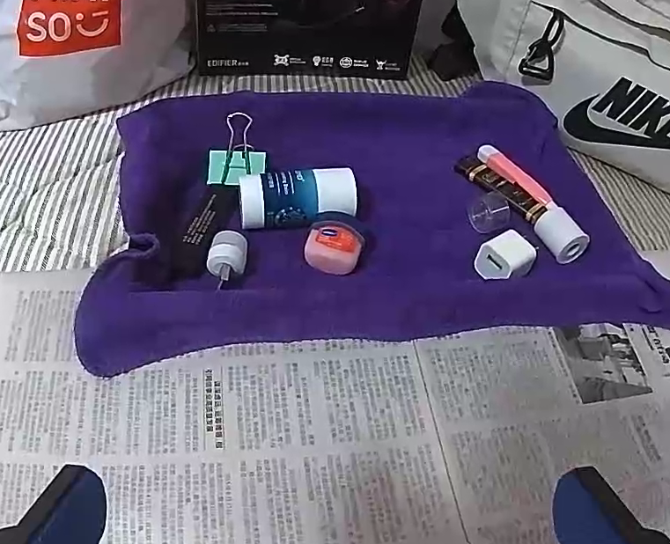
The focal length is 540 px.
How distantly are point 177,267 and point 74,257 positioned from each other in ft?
0.274

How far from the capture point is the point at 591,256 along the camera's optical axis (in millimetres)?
372

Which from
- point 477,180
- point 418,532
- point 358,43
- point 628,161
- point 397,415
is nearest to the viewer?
point 418,532

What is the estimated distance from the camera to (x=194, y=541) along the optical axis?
0.225 metres

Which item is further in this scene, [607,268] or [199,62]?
[199,62]

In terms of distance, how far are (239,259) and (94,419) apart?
0.126 meters

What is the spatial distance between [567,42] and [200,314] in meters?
0.384

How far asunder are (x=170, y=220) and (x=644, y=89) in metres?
0.411

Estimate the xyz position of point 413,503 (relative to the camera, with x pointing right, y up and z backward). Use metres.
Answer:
(0.039, -0.114, -0.250)

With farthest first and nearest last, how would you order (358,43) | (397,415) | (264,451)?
(358,43) > (397,415) > (264,451)

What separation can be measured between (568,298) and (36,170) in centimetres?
41.6

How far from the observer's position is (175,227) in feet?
1.139

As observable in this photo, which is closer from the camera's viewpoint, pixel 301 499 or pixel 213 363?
pixel 301 499

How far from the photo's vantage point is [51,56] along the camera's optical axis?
1.225 feet

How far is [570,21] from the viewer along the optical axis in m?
0.411

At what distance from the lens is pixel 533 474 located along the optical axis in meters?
0.265

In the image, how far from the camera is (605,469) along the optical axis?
0.880ft

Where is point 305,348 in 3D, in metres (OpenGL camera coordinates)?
(-0.017, -0.044, -0.310)

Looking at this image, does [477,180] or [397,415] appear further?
[477,180]

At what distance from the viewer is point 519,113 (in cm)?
44.9

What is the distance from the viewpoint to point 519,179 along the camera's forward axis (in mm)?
415

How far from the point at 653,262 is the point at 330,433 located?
300 millimetres

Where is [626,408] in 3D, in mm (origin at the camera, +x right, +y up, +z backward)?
(185, -83, -299)
